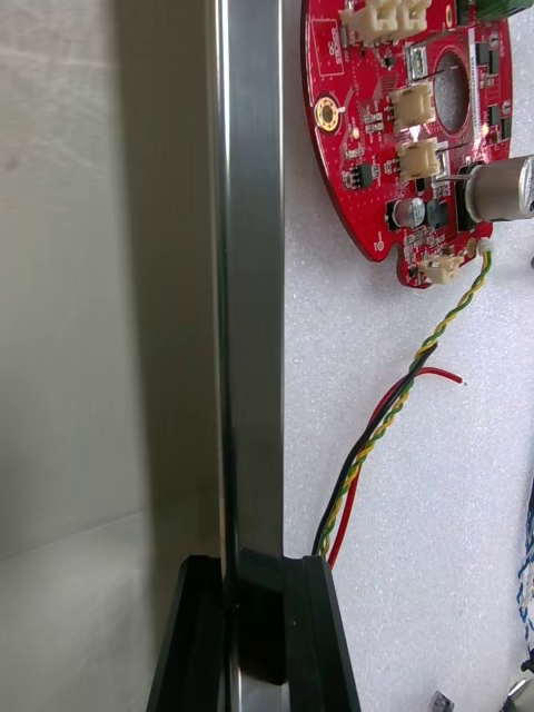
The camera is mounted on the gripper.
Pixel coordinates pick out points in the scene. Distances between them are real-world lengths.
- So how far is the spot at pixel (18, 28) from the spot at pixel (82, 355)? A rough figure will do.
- 2 inches
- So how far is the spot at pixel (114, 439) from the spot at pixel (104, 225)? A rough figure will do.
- 2 inches
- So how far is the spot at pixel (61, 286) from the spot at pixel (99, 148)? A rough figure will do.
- 1 inch
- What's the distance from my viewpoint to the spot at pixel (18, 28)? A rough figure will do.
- 3 inches
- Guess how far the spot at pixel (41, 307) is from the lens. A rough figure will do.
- 3 inches
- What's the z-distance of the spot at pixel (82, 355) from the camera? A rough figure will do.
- 4 inches
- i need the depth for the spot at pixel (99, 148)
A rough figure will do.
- 3 inches
